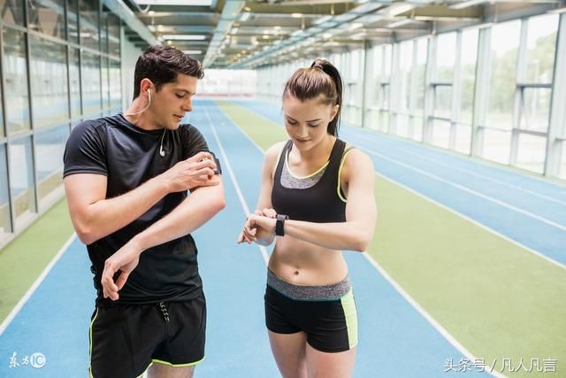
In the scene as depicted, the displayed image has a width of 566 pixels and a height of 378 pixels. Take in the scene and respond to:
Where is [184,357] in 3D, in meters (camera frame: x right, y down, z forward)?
(-0.36, 0.61, 1.89)

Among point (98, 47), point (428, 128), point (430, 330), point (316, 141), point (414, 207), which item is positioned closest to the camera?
point (316, 141)

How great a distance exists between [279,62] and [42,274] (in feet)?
121

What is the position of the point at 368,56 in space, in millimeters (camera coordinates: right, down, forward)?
(3583, -5569, 21969)

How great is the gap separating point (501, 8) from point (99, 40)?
31.5ft

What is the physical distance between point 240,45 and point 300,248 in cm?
2358

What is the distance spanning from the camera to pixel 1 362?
3.63 m

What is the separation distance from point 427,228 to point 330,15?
25.2 feet

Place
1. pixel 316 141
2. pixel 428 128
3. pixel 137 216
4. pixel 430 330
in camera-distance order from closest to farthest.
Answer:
1. pixel 137 216
2. pixel 316 141
3. pixel 430 330
4. pixel 428 128

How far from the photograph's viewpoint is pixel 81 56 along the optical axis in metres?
10.3

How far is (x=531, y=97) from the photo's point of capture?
39.5 feet

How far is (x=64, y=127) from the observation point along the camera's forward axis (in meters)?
9.20

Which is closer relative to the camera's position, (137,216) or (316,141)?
(137,216)

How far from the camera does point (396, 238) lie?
21.7 ft

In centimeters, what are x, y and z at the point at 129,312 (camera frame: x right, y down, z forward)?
(-52, 42, 177)

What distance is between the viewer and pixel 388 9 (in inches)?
450

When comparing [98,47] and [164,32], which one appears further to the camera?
[164,32]

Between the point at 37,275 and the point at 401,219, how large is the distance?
15.6 feet

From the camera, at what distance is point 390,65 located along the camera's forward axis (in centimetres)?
2017

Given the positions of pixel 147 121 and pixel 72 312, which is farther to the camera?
pixel 72 312

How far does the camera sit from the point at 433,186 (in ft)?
32.8

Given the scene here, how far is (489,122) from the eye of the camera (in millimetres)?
13750

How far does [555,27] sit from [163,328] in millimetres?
11774
